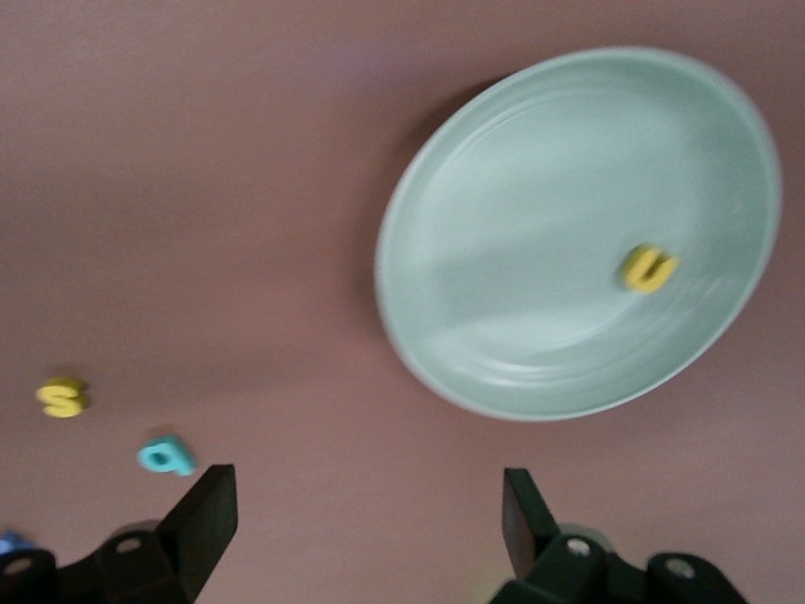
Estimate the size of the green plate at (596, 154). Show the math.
Actual size ≈ 20.3 cm
Edges: (402, 359), (753, 108)
Size in the image = √((753 - 402)² + (359 - 108)²) = 432 px
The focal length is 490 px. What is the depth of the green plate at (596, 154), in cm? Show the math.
Depth = focal length × actual size / size in the image = 490 × 20.3 / 432 = 23.0 cm
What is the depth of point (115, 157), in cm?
22.7
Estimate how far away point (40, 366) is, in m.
0.281
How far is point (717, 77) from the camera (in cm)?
22.8
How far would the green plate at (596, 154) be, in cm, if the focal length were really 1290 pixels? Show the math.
Depth = focal length × actual size / size in the image = 1290 × 20.3 / 432 = 60.6 cm
